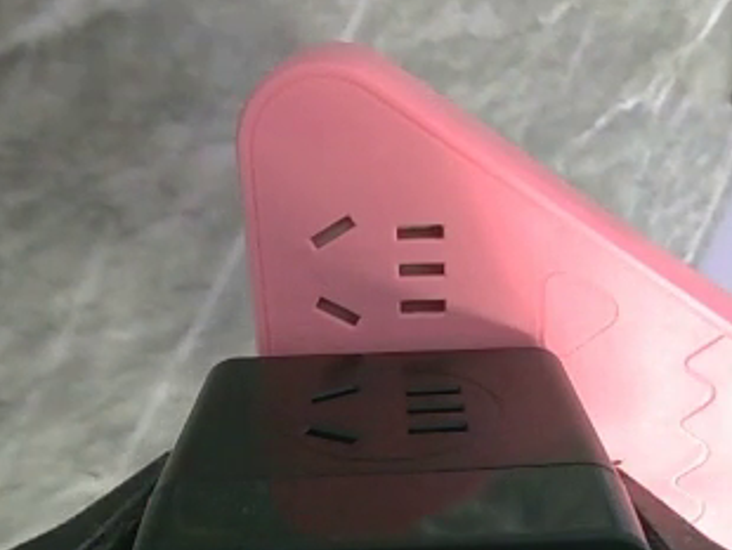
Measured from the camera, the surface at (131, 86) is 0.206 m away.
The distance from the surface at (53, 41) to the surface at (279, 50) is 0.061 m.
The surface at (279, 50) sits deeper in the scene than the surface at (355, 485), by 0.127 m.
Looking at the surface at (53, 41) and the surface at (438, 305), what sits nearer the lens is the surface at (438, 305).
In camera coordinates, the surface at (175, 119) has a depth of 0.219 m.
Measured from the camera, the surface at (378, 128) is 0.147 m away.
